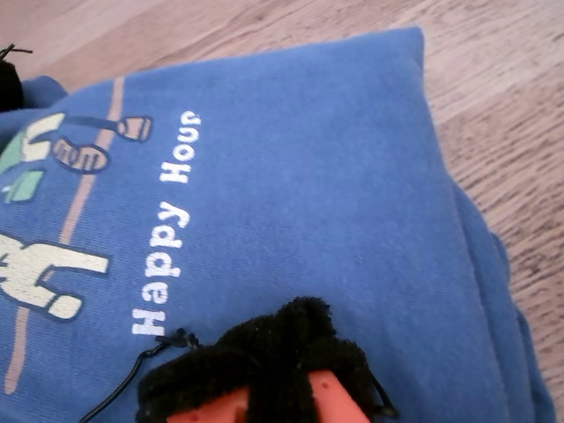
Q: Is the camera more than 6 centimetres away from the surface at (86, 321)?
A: Yes.
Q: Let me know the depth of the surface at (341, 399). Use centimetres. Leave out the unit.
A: 6.8
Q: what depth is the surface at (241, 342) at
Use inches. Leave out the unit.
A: 3.2
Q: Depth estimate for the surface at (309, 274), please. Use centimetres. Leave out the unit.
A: 9.3
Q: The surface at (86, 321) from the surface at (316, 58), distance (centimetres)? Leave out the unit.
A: 13.2
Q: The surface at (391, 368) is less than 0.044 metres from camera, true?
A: No.
